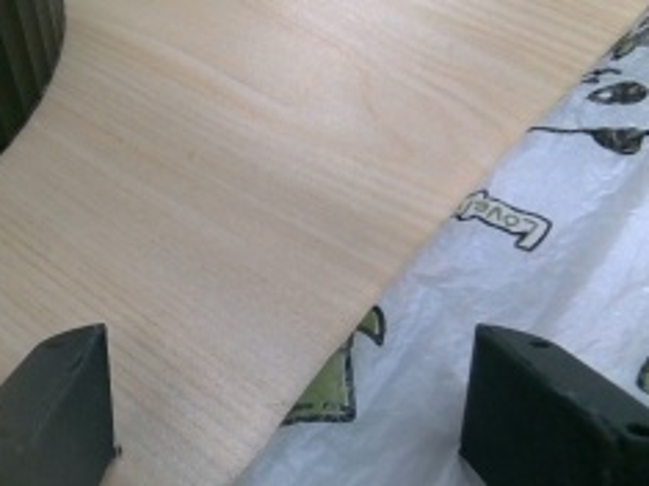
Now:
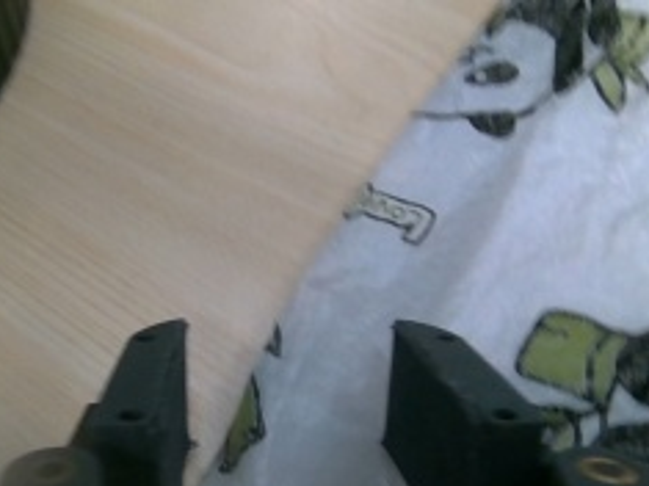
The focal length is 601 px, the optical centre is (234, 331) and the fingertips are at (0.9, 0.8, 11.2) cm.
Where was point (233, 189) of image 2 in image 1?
[269, 227]
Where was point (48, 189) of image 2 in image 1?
[72, 218]
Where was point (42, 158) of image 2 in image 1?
[69, 187]
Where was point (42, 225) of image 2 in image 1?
[64, 256]
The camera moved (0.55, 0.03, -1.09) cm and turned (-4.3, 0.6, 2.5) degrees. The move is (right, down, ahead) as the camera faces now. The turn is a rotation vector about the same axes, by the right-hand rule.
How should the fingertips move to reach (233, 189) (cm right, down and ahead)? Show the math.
In image 1: (269, 227)
Lens distortion: small
With the camera's turn undone = (269, 227) rotated by (4.3, -0.6, -2.5) degrees = (258, 179)
Disparity in x = 258 - 233 = 25 px
Pixels from centre = 258 - 234 = 24 px
Depth = (focal length * move right - pixels from centre * move ahead) / disparity = (601 * 0.55 - 24 * (-1.09)) / 25 = (330.55 - (-26.16)) / 25 = 356.71 / 25 = 14.3 cm
Right of the camera = (x - centre x) * depth / focal length = (233 - 234) * 14.3 / 601 = 0.0 cm
Down from the camera = (y - centre y) * depth / focal length = (189 - 331) * 14.3 / 601 = -3.4 cm
Offset = (right, down, depth) - fingertips = (0.0, -3.4, 14.3) - (0.9, 0.8, 11.2) = (-0.9, -4.2, 3.1) cm
Between the fingers? no
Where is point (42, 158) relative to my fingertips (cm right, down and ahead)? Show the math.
In image 1: (69, 187)
Lens distortion: small
With the camera's turn undone = (69, 187) rotated by (4.3, -0.6, -2.5) degrees = (51, 146)
Disparity in y = 146 - 158 = -12 px
Pixels from centre = 146 - 331 = -185 px
Depth = (focal length * move down - pixels from centre * move ahead) / disparity = (601 * 0.03 - (-185) * (-1.09)) / (-12) = (18.03 - 201.65) / (-12) = -183.62 / (-12) = 15.3 cm
Right of the camera = (x - centre x) * depth / focal length = (42 - 234) * 15.3 / 601 = -4.9 cm
Down from the camera = (y - centre y) * depth / focal length = (158 - 331) * 15.3 / 601 = -4.4 cm
Offset = (right, down, depth) - fingertips = (-4.9, -4.4, 15.3) - (0.9, 0.8, 11.2) = (-5.8, -5.2, 4.1) cm
Between the fingers? no
